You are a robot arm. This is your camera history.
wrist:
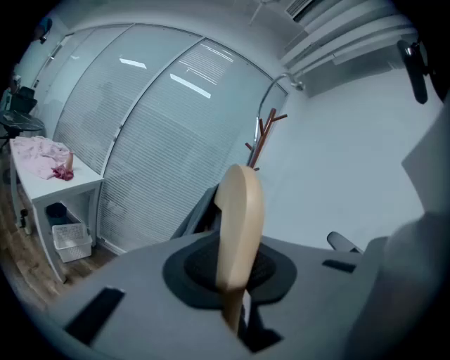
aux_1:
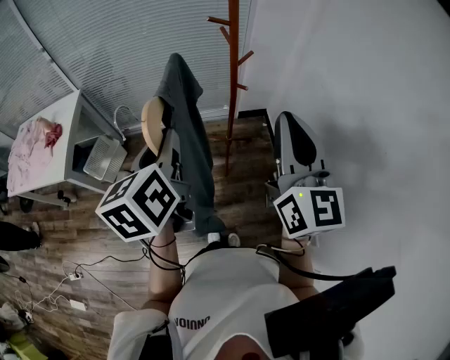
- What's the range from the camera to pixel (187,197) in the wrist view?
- 70.8 cm
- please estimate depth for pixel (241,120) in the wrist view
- 71.6 cm
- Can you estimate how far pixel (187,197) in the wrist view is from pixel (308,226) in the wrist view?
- 80.0 cm
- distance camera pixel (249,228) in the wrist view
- 6.6 cm
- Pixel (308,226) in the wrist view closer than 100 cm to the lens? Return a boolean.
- True
